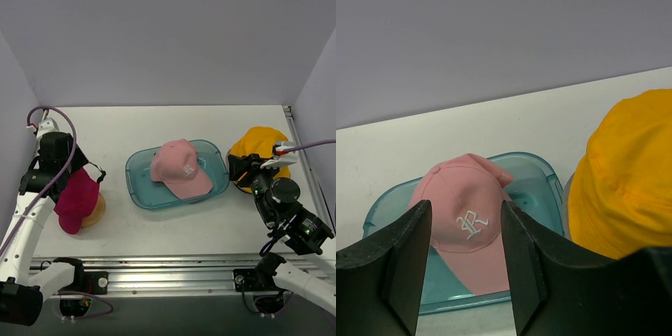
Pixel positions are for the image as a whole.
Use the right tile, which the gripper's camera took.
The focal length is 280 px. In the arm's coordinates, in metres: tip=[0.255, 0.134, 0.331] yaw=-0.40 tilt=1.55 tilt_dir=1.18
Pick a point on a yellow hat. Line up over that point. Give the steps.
Yellow hat: pixel (635, 175)
Spot straight below the gripper: (553, 317)
Offset right in the image ≈ 0.115 m
Offset up in the image ≈ 0.063 m
Image right, in the arm's axes = (cos(yaw), sin(yaw)) = (cos(-0.40), sin(-0.40)) = (0.921, -0.389)
Image up, in the arm's axes = (-sin(yaw), cos(yaw)) = (0.389, 0.921)
Move = offset right × image right + offset up × image up = 0.115 × (0.921, -0.389) + 0.063 × (0.389, 0.921) = (0.130, 0.013) m
New position = tip + move = (0.255, 0.134) + (0.130, 0.013) = (0.385, 0.147) m
Distance to move = √(0.130² + 0.013²) = 0.131 m
Lined up before moving (within 0.02 m)? 0.131 ≥ 0.02, so no
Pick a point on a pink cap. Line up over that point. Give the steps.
Pink cap: pixel (466, 210)
Spot straight below the gripper: (553, 317)
Offset right in the image ≈ -0.091 m
Offset up in the image ≈ 0.136 m
Image right, in the arm's axes = (cos(yaw), sin(yaw)) = (cos(-0.40), sin(-0.40)) = (0.921, -0.389)
Image up, in the arm's axes = (-sin(yaw), cos(yaw)) = (0.389, 0.921)
Move = offset right × image right + offset up × image up = -0.091 × (0.921, -0.389) + 0.136 × (0.389, 0.921) = (-0.031, 0.161) m
New position = tip + move = (0.255, 0.134) + (-0.031, 0.161) = (0.224, 0.295) m
Distance to move = √((-0.031)² + 0.161²) = 0.164 m
Lined up before moving (within 0.02 m)? 0.164 ≥ 0.02, so no
